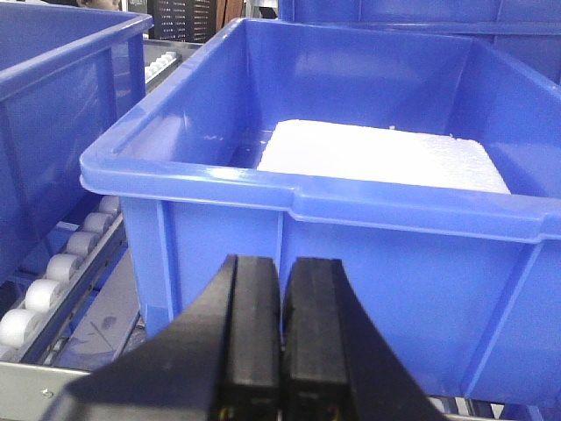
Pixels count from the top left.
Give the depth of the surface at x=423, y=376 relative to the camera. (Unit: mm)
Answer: About 296 millimetres.
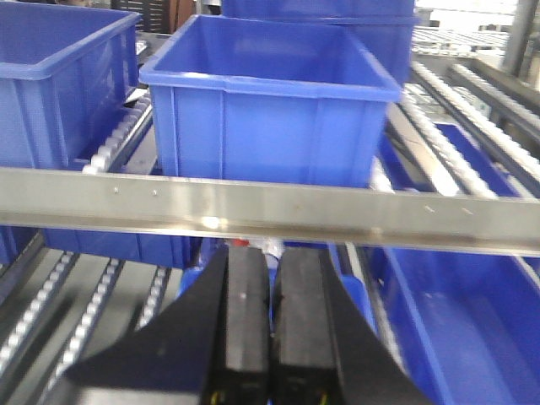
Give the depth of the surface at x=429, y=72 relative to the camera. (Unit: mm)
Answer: About 1344 millimetres.
